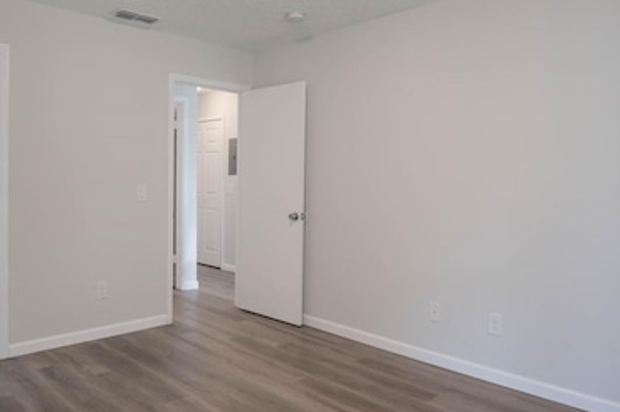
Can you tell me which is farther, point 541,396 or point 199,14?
point 199,14

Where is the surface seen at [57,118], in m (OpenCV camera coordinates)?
(-1.80, -0.63, 3.57)

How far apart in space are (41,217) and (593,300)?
3.49 m

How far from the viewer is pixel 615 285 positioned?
2.85 metres

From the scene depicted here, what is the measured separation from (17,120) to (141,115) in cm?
94

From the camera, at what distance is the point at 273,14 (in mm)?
3736

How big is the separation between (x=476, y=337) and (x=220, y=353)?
67.4 inches

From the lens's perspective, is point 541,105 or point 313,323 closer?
point 541,105

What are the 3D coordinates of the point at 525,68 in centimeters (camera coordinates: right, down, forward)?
(127, -82, 313)

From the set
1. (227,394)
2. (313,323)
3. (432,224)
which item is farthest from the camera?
(313,323)

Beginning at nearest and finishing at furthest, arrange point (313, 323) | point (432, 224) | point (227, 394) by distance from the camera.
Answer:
point (227, 394)
point (432, 224)
point (313, 323)

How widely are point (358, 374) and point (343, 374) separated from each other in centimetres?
10

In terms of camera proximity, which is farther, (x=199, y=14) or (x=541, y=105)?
(x=199, y=14)

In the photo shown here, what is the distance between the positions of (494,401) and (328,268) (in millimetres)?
1631

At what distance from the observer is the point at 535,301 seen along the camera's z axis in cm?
313

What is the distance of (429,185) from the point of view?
359 cm

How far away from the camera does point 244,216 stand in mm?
4831

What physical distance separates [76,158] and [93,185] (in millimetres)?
237

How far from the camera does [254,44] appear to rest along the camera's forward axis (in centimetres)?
461

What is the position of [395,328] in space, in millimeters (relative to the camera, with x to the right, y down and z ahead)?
(605, 875, 3807)

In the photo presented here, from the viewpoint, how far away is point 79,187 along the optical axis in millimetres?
3712

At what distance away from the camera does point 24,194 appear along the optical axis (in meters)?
3.43

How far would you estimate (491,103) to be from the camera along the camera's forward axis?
3277 mm
